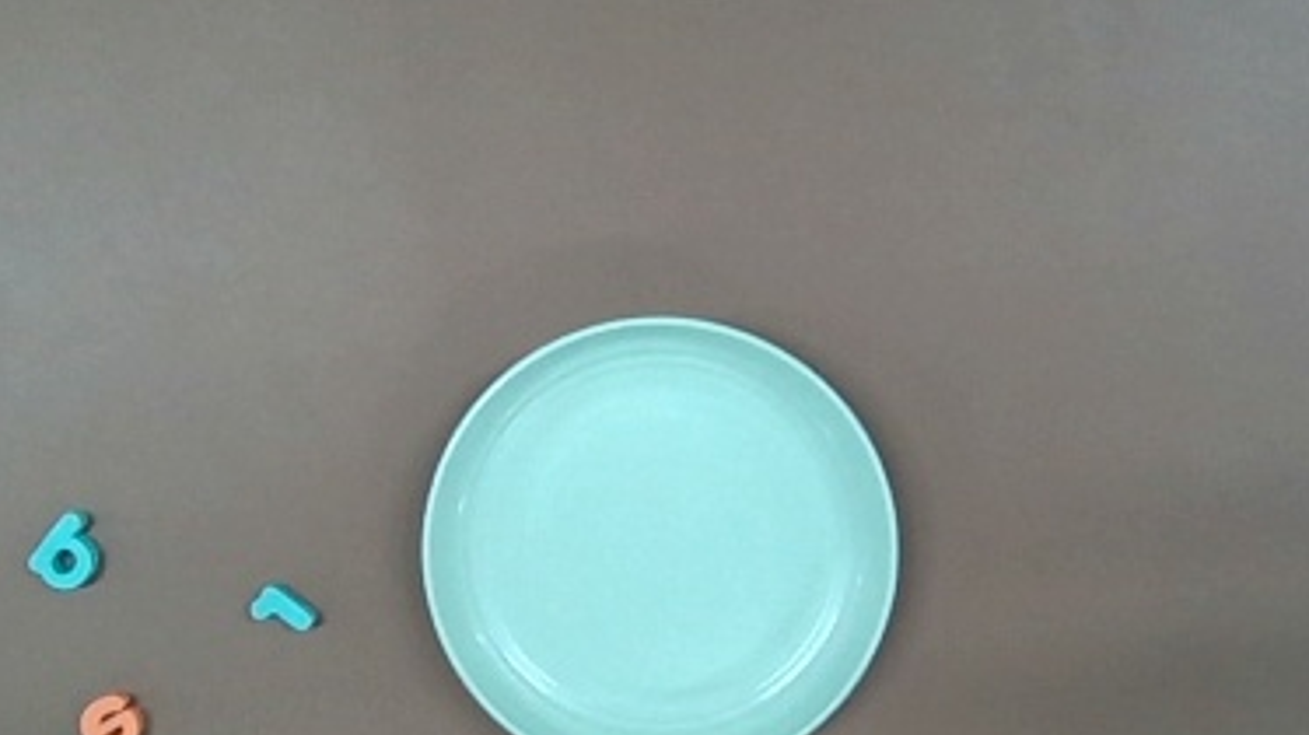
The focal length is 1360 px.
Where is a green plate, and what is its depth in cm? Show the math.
Position in the image: (659, 547)
Opposite edges: (421, 551), (897, 551)
Apparent size = 897 - 421 = 476 px
Physical size ≈ 20.1 cm
Depth = focal length * physical size / apparent size = 1360 * 20.1 / 476 = 57.4 cm
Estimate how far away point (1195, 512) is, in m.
0.59
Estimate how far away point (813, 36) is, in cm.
57.4
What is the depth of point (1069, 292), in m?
0.58
